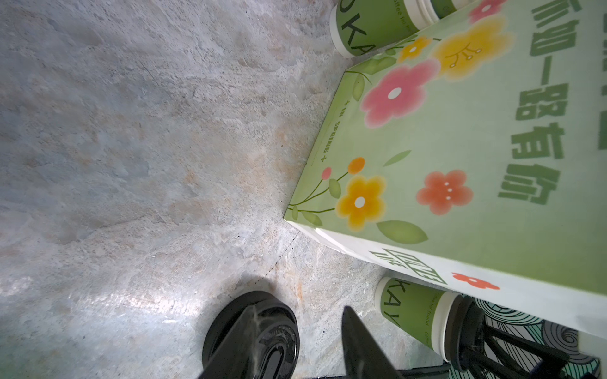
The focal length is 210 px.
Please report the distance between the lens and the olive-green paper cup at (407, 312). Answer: Close to 31.7 centimetres.
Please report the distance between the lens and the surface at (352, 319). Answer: Close to 8.4 centimetres.
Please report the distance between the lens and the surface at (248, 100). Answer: Close to 20.7 centimetres.
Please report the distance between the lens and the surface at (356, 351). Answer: Close to 7.3 centimetres.
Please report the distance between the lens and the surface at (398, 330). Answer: Close to 41.9 centimetres.
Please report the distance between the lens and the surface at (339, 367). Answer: Close to 31.6 centimetres.
